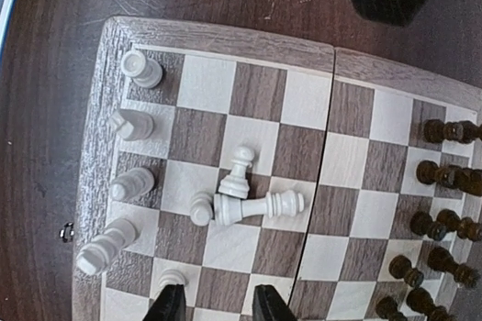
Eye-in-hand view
If the end effector should aim straight at the white pawn @ x=140, y=68, what in-plane move is needed?
3.7 cm left and 5.8 cm up, roughly.
Is the board @ x=330, y=117 less than 25 cm from where the fingers end? (yes/no)
Yes
